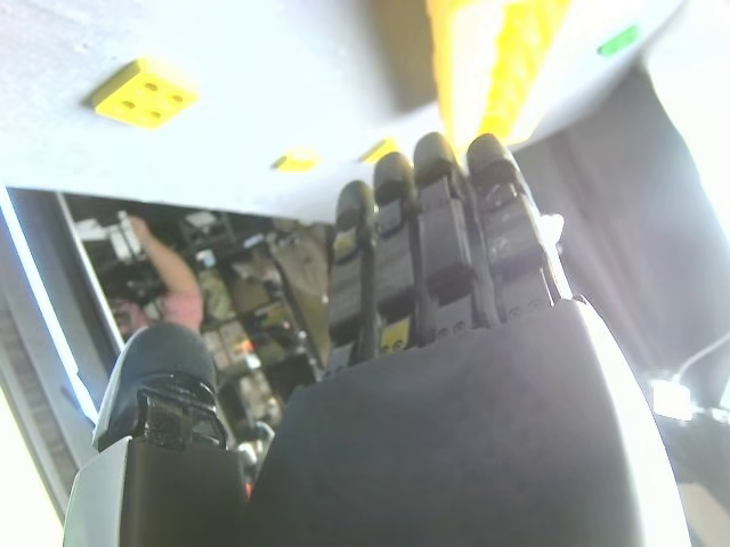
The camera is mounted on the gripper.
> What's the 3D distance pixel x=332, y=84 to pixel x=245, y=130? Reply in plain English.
Roughly 7.6 cm.
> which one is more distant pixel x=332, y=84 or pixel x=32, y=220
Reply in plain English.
Pixel x=32, y=220 is deeper.
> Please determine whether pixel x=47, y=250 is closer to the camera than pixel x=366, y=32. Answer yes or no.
No.
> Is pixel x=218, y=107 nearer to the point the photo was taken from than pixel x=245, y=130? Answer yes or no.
Yes.
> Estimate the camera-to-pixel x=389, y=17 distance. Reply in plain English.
Maybe 24.3 cm.
